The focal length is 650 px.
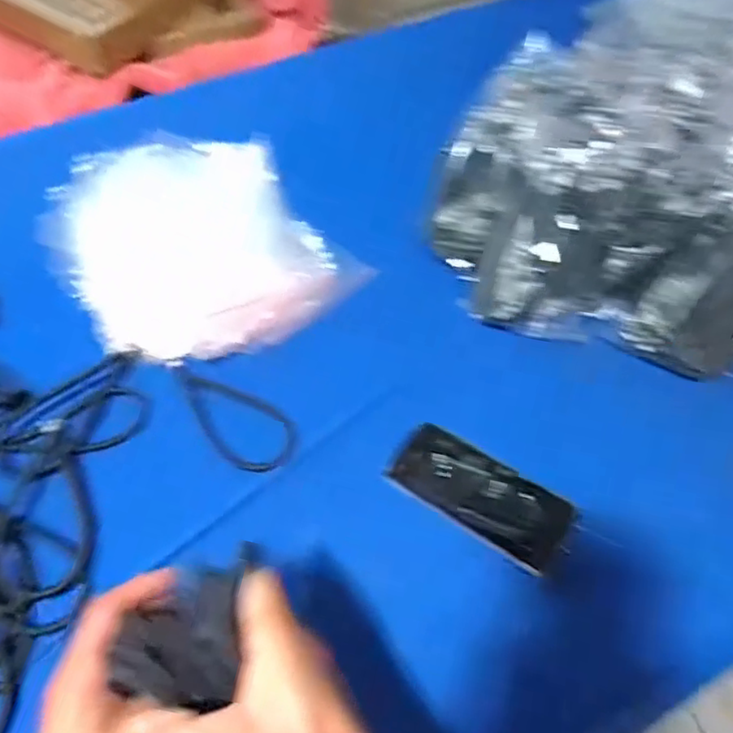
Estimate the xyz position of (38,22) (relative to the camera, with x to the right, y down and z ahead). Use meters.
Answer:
(-0.823, -0.864, 1.621)

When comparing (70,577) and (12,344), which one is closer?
(70,577)

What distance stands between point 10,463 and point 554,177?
0.572 m

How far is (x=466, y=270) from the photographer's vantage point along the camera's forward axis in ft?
2.330

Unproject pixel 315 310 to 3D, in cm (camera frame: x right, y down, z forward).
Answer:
(-5.5, -6.1, 69.3)

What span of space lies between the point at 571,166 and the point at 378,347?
26.0 centimetres

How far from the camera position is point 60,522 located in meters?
0.554

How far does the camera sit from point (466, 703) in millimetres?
491

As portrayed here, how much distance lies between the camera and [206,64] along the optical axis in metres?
1.496

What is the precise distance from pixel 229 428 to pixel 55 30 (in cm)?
152.5

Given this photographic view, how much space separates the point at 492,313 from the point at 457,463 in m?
0.191

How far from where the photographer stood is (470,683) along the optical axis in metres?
0.500

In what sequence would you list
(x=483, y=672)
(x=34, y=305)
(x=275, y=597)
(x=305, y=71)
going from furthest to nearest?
(x=305, y=71)
(x=34, y=305)
(x=483, y=672)
(x=275, y=597)

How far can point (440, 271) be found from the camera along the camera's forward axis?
2.339 feet

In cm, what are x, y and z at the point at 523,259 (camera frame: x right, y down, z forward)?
(15.6, -10.6, 64.0)

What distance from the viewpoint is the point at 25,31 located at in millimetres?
1605

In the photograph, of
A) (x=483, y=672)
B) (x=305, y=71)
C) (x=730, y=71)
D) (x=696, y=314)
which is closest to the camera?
(x=483, y=672)

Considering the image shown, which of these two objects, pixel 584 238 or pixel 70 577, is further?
pixel 584 238

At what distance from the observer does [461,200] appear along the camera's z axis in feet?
2.362

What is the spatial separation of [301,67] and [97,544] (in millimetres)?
764

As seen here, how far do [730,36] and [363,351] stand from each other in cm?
58.0

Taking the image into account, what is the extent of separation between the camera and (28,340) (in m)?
0.730

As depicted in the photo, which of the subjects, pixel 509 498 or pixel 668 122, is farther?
pixel 668 122
